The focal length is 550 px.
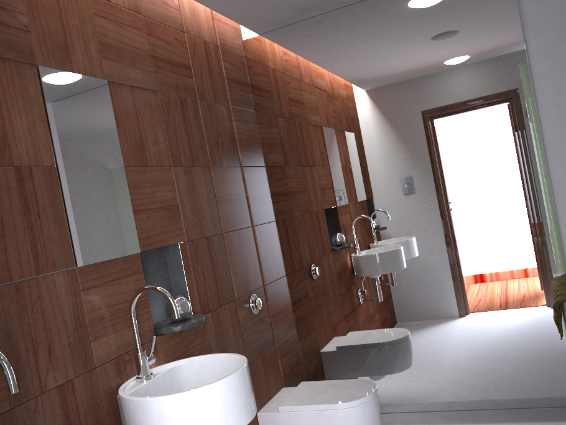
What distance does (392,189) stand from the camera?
114 inches

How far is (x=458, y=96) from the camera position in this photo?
2.73 meters

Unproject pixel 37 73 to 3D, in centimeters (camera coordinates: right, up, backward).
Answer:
(-76, 43, -171)

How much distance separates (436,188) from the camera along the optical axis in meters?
2.80

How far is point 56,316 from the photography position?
1.62 metres

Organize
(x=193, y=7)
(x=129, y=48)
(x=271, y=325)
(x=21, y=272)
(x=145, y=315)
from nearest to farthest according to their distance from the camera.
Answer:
(x=21, y=272) < (x=145, y=315) < (x=129, y=48) < (x=193, y=7) < (x=271, y=325)

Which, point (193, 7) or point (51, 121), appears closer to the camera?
point (51, 121)

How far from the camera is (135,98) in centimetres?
215

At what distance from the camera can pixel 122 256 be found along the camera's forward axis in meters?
1.92

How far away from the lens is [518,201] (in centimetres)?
266

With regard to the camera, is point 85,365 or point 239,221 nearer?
point 85,365

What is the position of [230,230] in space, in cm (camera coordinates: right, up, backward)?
(-25, -9, -266)

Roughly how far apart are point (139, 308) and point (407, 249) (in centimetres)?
149

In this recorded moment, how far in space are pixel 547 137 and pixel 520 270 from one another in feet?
2.15

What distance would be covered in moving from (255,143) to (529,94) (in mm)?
1417

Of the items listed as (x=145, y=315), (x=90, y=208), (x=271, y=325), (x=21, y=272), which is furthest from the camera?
(x=271, y=325)

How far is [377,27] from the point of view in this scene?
285cm

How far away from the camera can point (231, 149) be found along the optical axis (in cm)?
281

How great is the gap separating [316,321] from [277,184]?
0.80m

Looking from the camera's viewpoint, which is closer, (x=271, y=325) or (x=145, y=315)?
(x=145, y=315)

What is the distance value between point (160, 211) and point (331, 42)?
140 centimetres

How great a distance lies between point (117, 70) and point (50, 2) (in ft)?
1.09

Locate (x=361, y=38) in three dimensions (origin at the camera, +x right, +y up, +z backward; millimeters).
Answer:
(412, 909, -2889)
